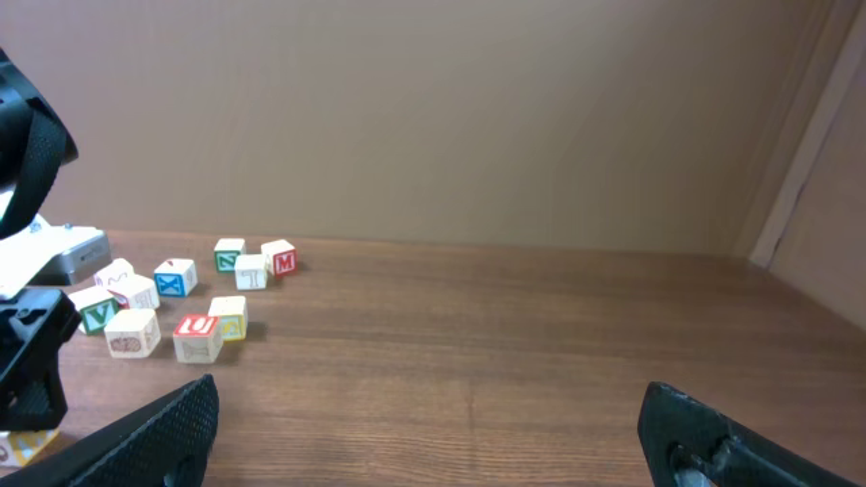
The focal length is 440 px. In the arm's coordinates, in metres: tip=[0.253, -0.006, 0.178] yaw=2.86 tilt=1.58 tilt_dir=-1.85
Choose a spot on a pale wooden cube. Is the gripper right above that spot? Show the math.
Pale wooden cube: pixel (133, 336)
Going straight down, the gripper lands: below the image
Error right in the image: about -0.240 m
Error up in the image: about 0.229 m
Image right, in the arm's axes = (cos(yaw), sin(yaw)) = (cos(2.86), sin(2.86)) = (-0.961, 0.278)
Image up, in the arm's axes = (-sin(yaw), cos(yaw)) = (-0.278, -0.961)
Move = error right * image right + error up * image up = -0.240 * (-0.961, 0.278) + 0.229 * (-0.278, -0.961) = (0.167, -0.287) m
New position = tip + move = (0.253, -0.006) + (0.167, -0.287) = (0.420, -0.293) m
Distance to move = sqrt(0.167^2 + (-0.287)^2) = 0.332 m
Lined up (within 0.02 m)? 0.332 >= 0.02, so no
